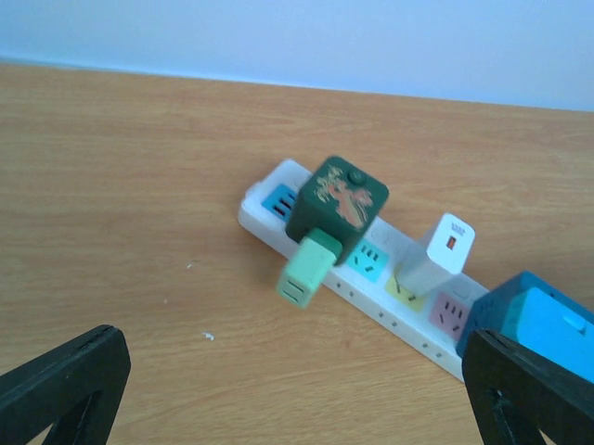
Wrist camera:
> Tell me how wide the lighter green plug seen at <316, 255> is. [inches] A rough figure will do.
~1 in.
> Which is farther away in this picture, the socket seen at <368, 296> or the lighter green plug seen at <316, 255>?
The socket.
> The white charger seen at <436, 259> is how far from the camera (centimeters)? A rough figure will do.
~26 cm.
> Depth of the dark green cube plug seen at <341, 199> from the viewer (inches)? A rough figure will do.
~10 in.
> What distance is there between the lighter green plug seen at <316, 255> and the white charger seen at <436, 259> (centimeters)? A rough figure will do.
~9 cm.
